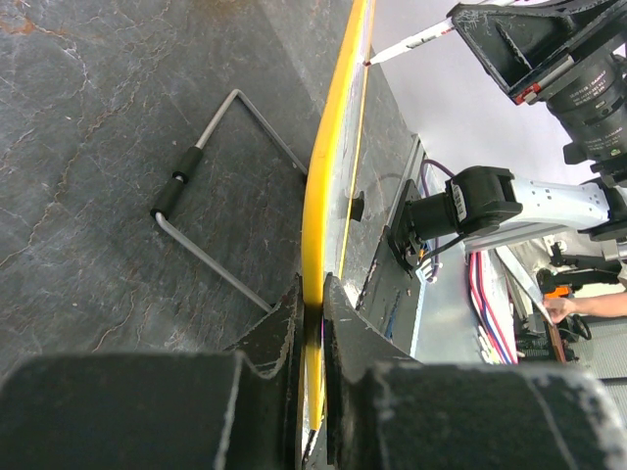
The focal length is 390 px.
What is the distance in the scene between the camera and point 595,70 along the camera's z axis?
0.311 metres

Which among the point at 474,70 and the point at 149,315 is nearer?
the point at 149,315

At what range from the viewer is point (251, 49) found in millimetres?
349

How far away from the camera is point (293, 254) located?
321 millimetres

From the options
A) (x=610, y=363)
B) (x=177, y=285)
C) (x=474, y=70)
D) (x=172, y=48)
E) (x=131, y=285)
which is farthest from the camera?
(x=610, y=363)

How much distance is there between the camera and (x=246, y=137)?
308mm

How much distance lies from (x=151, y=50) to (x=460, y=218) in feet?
1.352

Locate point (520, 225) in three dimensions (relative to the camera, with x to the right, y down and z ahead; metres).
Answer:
(0.420, -0.021, 0.798)

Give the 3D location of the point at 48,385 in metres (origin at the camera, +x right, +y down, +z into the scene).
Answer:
(-0.024, 0.013, 0.034)

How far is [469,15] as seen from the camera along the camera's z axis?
30.4cm

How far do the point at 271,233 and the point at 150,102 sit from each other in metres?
0.125

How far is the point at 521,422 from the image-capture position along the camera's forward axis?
32 millimetres

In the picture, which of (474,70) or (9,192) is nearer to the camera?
(9,192)

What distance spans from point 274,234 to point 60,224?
0.157 m

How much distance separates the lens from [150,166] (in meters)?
0.222

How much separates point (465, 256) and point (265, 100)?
0.704 meters

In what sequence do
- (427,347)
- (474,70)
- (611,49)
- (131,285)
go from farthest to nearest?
1. (474,70)
2. (427,347)
3. (611,49)
4. (131,285)

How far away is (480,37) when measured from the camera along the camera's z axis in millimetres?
314

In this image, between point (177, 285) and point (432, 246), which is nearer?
point (177, 285)

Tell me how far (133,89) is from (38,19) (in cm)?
5.1

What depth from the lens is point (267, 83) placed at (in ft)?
1.171

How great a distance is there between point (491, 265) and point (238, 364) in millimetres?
1112

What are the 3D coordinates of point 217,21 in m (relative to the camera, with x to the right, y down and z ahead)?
(-0.084, -0.178, 0.316)
